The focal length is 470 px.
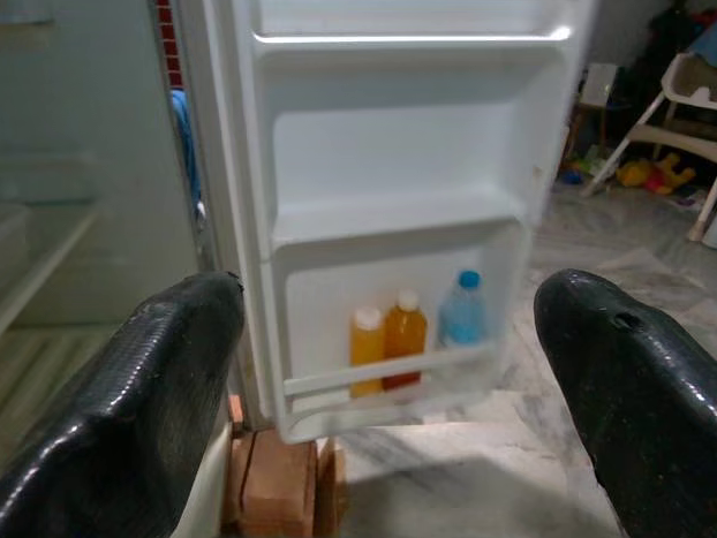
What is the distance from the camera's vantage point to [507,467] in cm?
94.3

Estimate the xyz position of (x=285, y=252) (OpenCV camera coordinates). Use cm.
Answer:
(-8.2, -1.8, 52.5)

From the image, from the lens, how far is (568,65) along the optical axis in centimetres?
45.6

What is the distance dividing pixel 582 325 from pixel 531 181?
1.584 ft

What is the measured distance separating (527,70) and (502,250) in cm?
21.0

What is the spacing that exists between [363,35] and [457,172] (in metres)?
0.196

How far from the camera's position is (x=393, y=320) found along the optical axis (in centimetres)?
61.3

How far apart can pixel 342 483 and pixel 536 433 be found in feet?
1.420

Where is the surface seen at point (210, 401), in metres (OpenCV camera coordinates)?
(-0.026, 0.023, 0.083)

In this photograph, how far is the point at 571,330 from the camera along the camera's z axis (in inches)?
3.37

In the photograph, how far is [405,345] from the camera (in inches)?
24.59

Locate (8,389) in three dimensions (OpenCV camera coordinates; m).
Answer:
(-0.398, 0.138, 0.531)

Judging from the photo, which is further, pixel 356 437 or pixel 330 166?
pixel 356 437

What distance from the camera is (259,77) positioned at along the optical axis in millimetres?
424

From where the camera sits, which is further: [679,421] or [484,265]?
[484,265]

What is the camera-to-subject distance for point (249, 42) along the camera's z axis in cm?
39.6

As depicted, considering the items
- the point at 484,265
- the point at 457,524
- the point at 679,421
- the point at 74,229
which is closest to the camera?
the point at 679,421

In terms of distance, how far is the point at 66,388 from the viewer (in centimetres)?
6.1

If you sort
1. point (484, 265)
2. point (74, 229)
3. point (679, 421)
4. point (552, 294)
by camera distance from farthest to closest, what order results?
point (484, 265) > point (74, 229) > point (552, 294) > point (679, 421)

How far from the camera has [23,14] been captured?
39.3 centimetres

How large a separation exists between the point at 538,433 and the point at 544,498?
0.144m

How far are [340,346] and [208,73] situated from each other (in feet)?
1.247

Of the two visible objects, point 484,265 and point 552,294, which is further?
point 484,265
